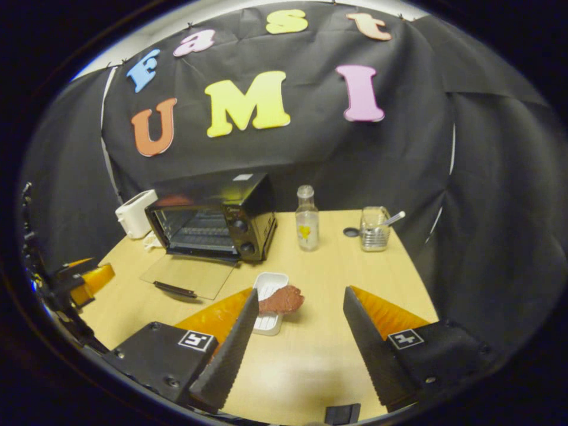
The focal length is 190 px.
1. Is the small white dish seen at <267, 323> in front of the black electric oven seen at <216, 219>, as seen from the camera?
yes
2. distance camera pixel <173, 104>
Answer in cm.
61.3
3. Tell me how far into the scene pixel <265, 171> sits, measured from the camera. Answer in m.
0.740
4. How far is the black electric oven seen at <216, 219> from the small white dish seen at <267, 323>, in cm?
42.7
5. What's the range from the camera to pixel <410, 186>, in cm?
68.2
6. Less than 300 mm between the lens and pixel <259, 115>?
no
